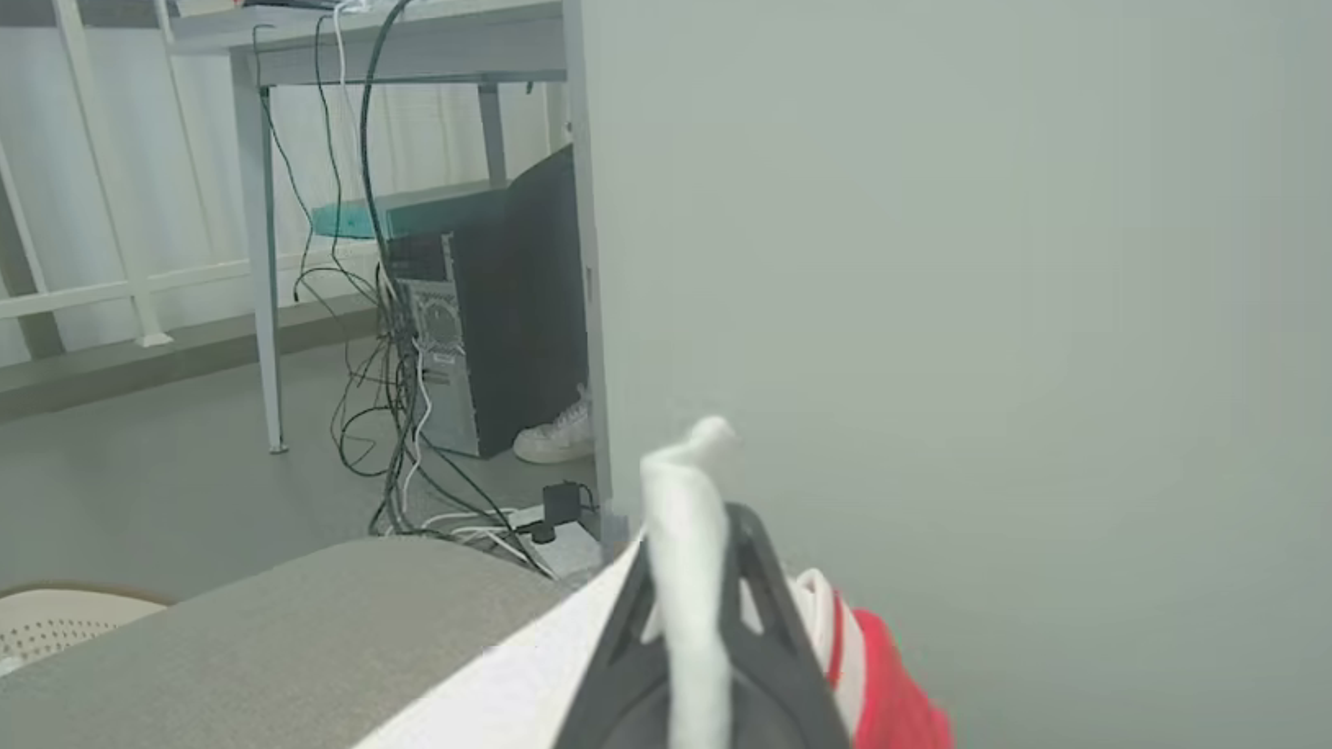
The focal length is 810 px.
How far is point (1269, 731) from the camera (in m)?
0.496
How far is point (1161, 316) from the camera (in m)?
0.476
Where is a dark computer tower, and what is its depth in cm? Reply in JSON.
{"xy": [485, 252], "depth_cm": 125.1}
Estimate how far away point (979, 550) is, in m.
0.596
